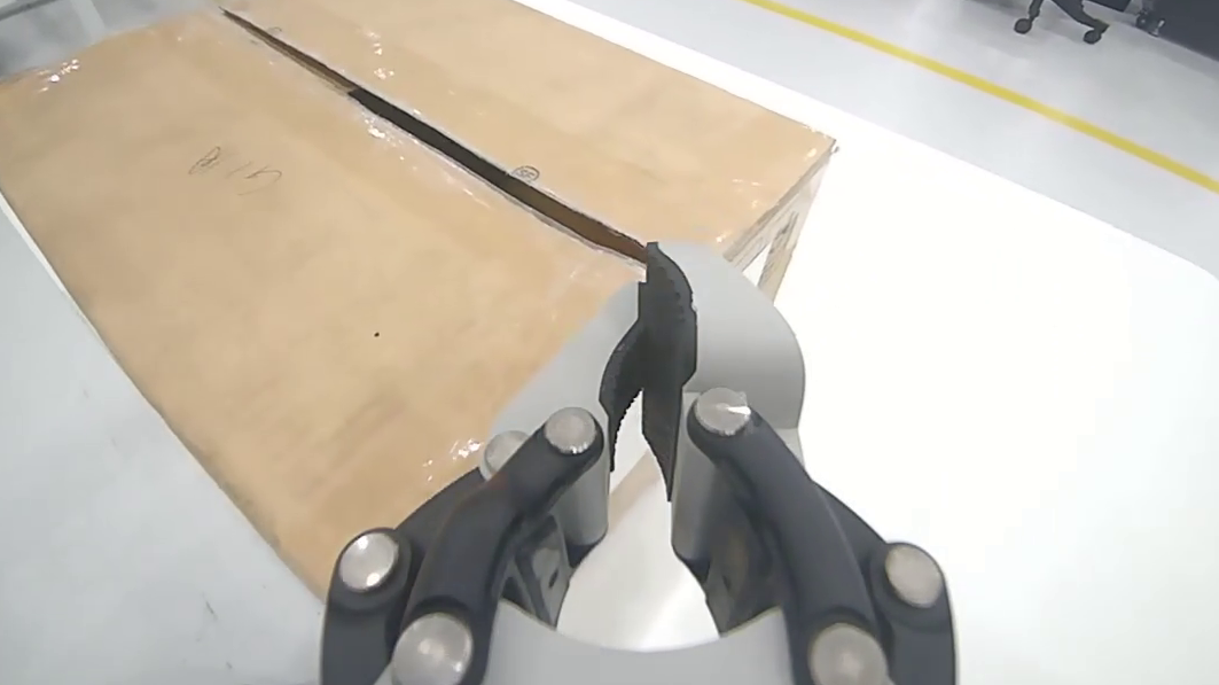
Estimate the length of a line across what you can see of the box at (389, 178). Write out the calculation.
Real size ≈ 23.0 cm
Edges: (118, 362), (598, 37)
Size in pixels = √((598 - 118)² + (362 - 37)²) = 580 px
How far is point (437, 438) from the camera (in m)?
0.140
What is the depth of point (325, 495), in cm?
12.9
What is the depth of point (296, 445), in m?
0.136
